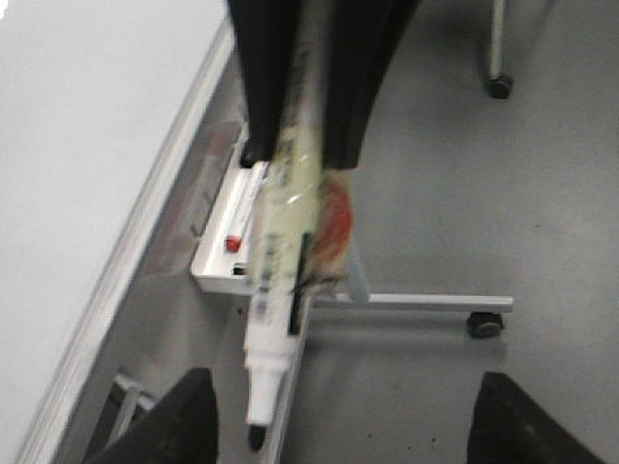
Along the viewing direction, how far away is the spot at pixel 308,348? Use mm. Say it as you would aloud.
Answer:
one thousand two hundred seventy millimetres
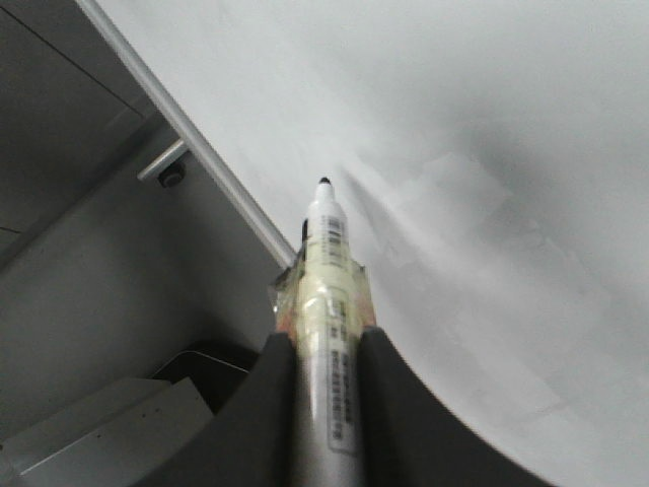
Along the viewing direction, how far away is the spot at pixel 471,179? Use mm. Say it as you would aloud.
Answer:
one hundred fifty-one millimetres
